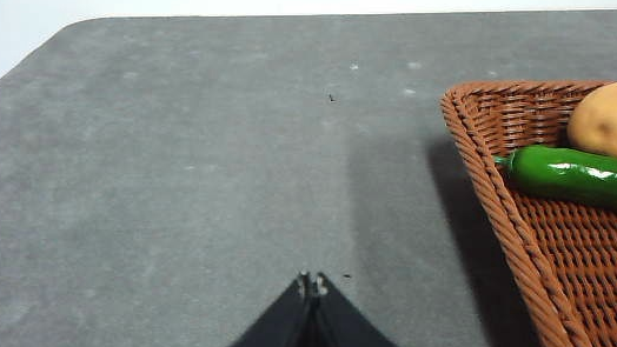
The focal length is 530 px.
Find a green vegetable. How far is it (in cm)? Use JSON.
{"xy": [557, 173], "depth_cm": 33.7}
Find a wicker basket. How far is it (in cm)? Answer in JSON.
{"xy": [597, 271], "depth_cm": 29.5}
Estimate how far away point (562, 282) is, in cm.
28.9
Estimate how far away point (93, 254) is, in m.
0.327
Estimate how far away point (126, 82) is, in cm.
55.3
